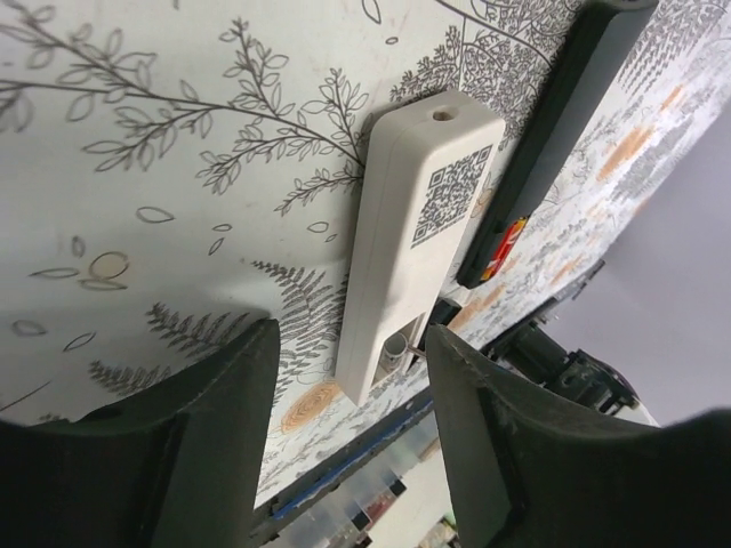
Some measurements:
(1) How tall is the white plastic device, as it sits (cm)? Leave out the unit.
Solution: 2.2
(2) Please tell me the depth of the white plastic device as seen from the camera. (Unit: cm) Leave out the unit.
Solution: 10.8
